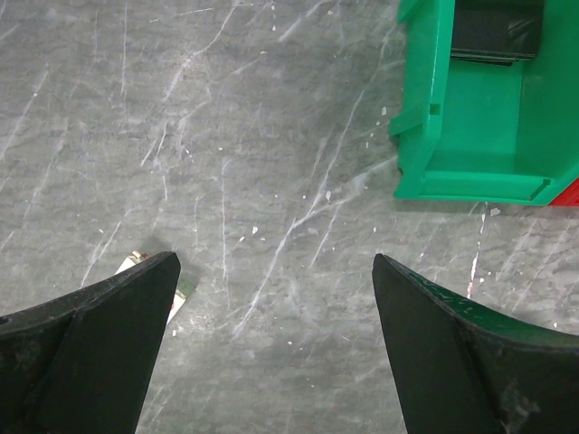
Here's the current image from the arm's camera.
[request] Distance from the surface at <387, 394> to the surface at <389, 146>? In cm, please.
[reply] They're about 21.6 cm apart.
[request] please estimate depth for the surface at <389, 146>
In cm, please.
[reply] Approximately 29.3 cm.
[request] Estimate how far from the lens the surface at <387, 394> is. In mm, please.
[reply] Looks like 312 mm.
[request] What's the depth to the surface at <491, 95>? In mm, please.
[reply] Roughly 293 mm from the viewpoint.
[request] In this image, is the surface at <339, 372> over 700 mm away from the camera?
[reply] no
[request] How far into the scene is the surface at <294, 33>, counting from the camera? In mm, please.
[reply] Maybe 283 mm.
